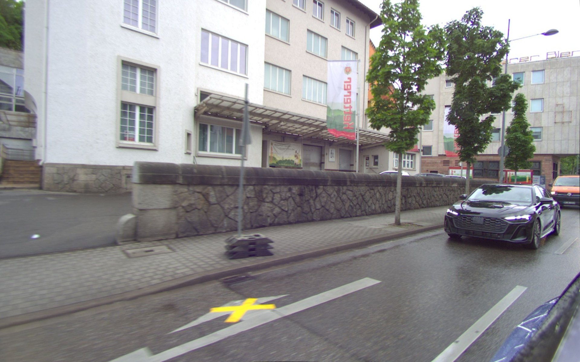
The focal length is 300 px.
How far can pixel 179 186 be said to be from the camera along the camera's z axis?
21.8 feet

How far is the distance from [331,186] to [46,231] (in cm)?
757

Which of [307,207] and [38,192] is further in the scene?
[38,192]

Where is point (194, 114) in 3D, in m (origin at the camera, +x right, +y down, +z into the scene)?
(-5.51, -3.66, 18.03)

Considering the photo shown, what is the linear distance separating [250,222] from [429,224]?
5.46m

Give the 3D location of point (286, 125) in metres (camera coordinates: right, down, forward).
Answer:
(0.00, -3.85, 22.97)

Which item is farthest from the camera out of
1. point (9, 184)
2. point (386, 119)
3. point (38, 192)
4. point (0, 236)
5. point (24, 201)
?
point (9, 184)

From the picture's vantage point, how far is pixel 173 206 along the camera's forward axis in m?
6.56

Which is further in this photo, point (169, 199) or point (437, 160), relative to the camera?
point (437, 160)

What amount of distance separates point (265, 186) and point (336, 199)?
3027 mm

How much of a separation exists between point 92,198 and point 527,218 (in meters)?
13.5

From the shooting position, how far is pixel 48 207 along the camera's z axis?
29.6 feet

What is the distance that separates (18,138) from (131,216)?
31.1m

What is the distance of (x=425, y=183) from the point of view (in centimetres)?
1420

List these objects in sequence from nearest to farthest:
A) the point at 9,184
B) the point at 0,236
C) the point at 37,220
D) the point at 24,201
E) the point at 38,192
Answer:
the point at 0,236 → the point at 37,220 → the point at 24,201 → the point at 38,192 → the point at 9,184

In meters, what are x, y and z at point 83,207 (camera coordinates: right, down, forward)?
(-6.31, 0.88, 9.34)

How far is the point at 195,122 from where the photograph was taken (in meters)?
18.4

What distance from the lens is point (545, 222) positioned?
675cm

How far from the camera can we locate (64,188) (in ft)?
42.9

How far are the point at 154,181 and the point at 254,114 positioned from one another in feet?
44.2

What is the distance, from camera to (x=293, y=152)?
2568 centimetres

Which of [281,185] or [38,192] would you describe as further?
[38,192]

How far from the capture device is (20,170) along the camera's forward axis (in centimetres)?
1557
